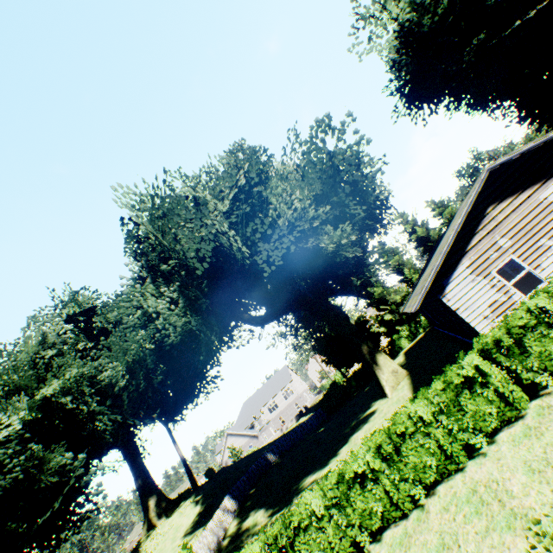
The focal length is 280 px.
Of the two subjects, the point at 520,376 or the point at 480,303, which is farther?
the point at 480,303

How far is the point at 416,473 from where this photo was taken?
741 centimetres

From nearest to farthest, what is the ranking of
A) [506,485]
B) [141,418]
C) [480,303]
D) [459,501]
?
[506,485]
[459,501]
[480,303]
[141,418]

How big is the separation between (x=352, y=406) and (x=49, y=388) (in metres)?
26.9

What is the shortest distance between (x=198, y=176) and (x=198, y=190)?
3.13 m

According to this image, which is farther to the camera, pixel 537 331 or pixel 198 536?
pixel 198 536

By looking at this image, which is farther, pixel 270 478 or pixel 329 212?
pixel 270 478

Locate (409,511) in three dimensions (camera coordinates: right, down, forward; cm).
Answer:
(361, 639, 753)

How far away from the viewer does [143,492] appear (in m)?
31.7

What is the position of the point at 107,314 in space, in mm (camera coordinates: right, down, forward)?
(-20295, 4516, 33219)

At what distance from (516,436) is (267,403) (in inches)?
2658

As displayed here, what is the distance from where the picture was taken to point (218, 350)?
18.1 meters

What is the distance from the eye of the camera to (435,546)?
589 centimetres

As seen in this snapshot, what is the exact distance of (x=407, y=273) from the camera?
37.2 metres

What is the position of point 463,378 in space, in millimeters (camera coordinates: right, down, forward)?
(5317, 2910, 7859)

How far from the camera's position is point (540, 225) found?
11.0 meters

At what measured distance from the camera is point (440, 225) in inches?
1510

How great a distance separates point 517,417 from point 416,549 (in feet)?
13.9

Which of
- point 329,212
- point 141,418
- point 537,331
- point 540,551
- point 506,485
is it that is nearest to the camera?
point 540,551

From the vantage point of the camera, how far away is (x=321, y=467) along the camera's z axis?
17.7 m

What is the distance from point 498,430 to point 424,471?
7.53 ft

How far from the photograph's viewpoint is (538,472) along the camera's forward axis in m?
5.52

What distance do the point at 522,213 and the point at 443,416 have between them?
9.13m
